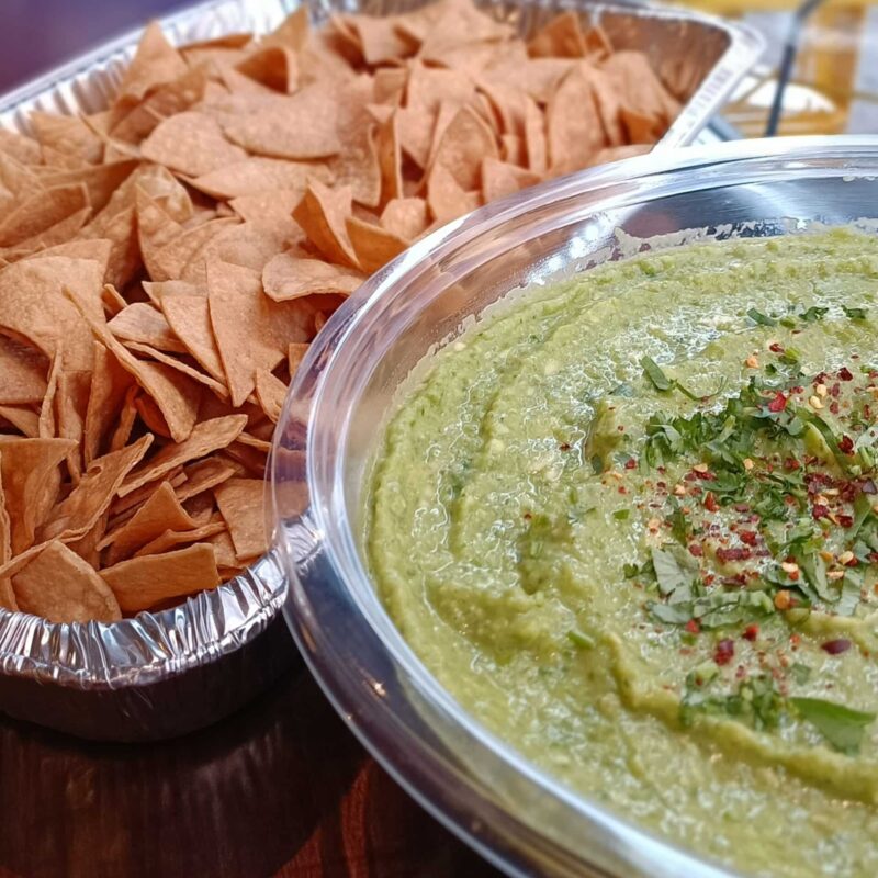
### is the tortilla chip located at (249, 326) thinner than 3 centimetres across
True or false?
false

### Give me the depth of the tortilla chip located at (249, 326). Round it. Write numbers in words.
sixty-six centimetres

